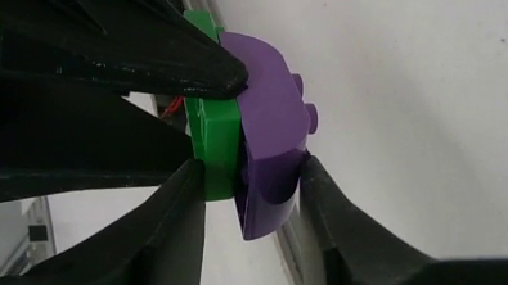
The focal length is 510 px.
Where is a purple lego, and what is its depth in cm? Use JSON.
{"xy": [277, 121], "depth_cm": 13.8}
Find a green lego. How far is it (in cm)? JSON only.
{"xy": [214, 121], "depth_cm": 13.7}
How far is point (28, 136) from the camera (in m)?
0.153
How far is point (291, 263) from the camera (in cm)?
43.8
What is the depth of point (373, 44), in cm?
40.0
